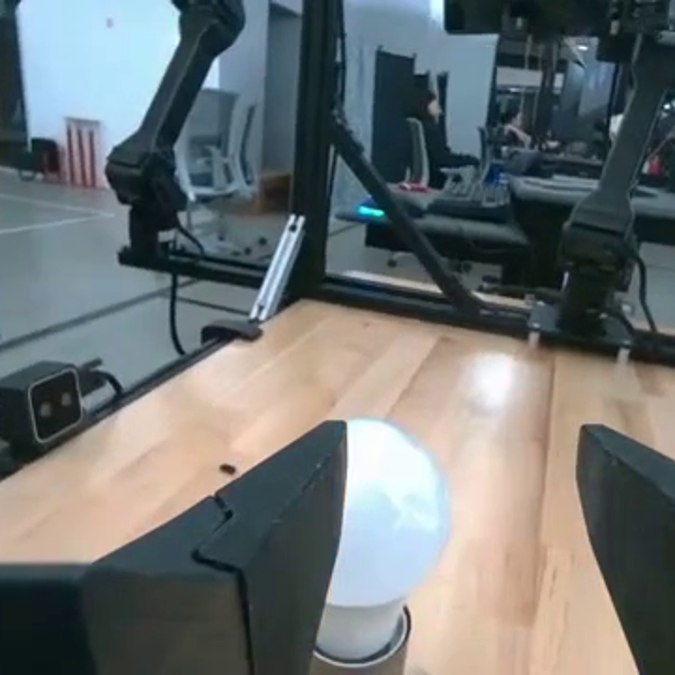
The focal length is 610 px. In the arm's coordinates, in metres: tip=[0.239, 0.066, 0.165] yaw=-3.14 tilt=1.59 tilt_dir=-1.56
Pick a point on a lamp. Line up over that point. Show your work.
Lamp: pixel (394, 537)
Going straight down, the gripper lands: below the image
Offset right in the image: about -0.011 m
Offset up in the image: about 0.045 m
Image right, in the arm's axes = (cos(yaw), sin(yaw)) = (cos(-3.14), sin(-3.14)) = (-1.000, -0.002)
Image up, in the arm's axes = (-sin(yaw), cos(yaw)) = (0.002, -1.000)
Move = offset right * image right + offset up * image up = -0.011 * (-1.000, -0.002) + 0.045 * (0.002, -1.000) = (0.011, -0.045) m
New position = tip + move = (0.239, 0.066) + (0.011, -0.045) = (0.250, 0.021) m
Length of the move = sqrt(0.011^2 + (-0.045)^2) = 0.046 m
Lined up before moving (within 0.02 m)? 0.046 >= 0.02, so no
